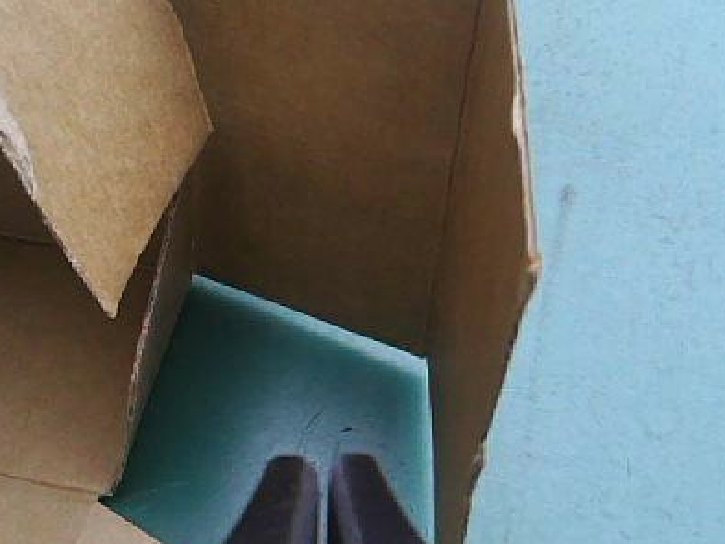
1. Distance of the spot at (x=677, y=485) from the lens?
about 336mm
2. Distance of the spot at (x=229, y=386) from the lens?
about 348mm
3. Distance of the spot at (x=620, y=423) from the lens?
about 348mm
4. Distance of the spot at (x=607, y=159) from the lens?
about 415mm
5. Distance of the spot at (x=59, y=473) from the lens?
about 325mm
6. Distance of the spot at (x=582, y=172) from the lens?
about 411mm
